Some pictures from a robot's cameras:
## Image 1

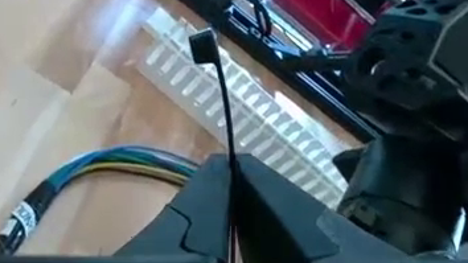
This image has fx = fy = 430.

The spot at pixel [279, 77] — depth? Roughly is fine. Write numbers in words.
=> sixty-three centimetres
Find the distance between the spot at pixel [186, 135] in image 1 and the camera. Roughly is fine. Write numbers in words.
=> thirty-eight centimetres
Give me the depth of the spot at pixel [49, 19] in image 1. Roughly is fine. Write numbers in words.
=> thirty-four centimetres
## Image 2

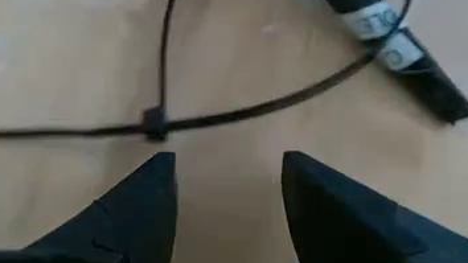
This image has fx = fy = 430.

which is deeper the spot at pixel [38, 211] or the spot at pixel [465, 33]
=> the spot at pixel [465, 33]
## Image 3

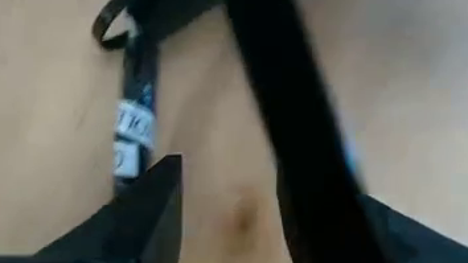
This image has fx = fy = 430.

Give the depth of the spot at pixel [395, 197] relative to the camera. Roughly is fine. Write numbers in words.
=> fifteen centimetres
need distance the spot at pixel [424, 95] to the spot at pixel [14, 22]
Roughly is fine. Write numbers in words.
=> fourteen centimetres
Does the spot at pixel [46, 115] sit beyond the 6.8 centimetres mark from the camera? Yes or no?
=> yes
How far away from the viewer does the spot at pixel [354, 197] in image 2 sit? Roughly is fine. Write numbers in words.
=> eight centimetres
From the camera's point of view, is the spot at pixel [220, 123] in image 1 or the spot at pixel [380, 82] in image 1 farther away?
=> the spot at pixel [220, 123] in image 1
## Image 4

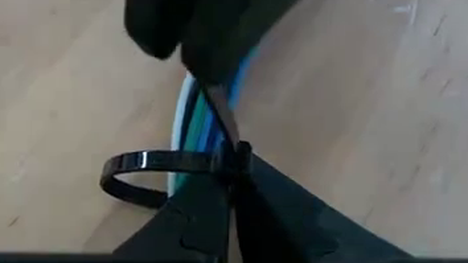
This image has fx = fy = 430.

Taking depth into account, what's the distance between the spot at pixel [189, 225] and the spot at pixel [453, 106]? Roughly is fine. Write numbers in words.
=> ten centimetres
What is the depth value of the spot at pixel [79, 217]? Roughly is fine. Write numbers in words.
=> eleven centimetres
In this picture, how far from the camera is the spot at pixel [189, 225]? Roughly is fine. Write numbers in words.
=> seven centimetres
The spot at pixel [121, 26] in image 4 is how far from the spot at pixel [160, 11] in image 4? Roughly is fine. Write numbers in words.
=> eight centimetres
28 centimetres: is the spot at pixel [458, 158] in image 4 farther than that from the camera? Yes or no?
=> no
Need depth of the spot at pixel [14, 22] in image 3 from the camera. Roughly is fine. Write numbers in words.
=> thirteen centimetres
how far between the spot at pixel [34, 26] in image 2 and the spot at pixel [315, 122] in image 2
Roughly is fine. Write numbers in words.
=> eight centimetres
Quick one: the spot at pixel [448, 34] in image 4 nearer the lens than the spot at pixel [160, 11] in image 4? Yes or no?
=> no
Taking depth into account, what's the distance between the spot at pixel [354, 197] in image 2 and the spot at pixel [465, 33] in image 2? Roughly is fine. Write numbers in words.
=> ten centimetres
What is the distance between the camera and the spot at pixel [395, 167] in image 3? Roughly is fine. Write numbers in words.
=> fifteen centimetres
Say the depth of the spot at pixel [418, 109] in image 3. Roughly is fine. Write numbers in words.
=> sixteen centimetres
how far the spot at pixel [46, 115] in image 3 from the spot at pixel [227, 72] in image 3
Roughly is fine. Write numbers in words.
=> six centimetres
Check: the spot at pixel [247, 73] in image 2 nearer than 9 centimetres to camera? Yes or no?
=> no
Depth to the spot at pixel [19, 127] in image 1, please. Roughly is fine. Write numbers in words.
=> twenty-six centimetres
